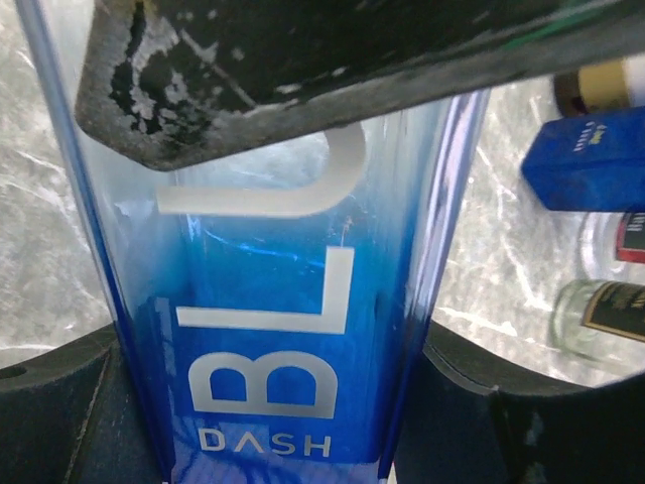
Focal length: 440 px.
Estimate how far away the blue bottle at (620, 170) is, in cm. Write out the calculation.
Real size ≈ 7.5 cm
Edge pixels: (620, 111), (620, 211)
Apparent size = 211 - 111 = 100 px
Depth = focal length · real size / apparent size = 440 · 7.5 / 100 = 33.0 cm
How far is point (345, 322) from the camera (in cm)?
7.5
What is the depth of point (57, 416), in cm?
6.3
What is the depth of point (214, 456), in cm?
9.4
